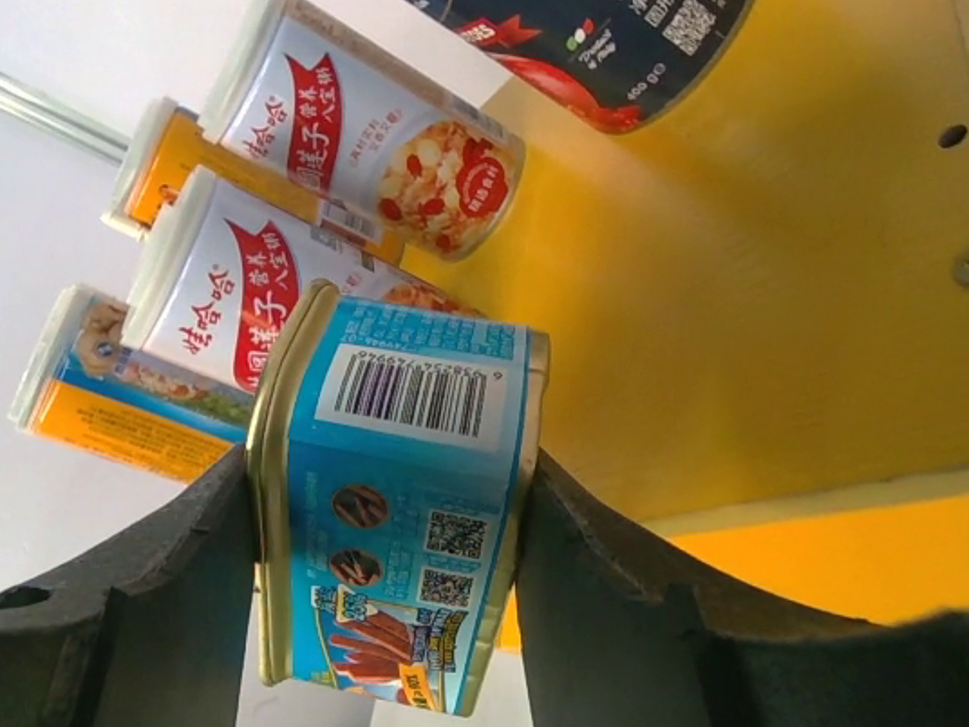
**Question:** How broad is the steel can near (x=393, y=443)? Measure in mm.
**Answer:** ~48 millimeters

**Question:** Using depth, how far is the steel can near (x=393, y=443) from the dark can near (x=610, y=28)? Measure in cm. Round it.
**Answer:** ~15 centimeters

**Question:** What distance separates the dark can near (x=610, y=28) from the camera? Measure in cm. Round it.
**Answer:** ~20 centimeters

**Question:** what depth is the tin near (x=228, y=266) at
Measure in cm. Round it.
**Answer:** ~22 centimeters

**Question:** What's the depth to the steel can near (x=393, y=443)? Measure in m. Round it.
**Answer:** ~0.12 meters

